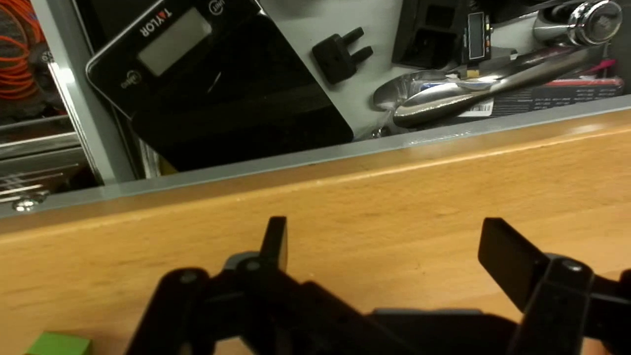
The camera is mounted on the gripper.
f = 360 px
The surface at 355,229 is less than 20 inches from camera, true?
Yes.
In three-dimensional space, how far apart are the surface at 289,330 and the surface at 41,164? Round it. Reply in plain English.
Best guess: 16 inches.
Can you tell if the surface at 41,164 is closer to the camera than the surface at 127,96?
No.
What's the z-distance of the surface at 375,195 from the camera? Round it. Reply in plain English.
About 9 inches.
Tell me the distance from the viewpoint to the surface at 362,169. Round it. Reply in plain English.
Close to 9 inches.
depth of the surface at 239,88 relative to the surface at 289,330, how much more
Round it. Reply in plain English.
About 9 inches further away.
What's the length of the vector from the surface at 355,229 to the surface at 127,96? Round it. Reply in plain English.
Just about 9 inches.
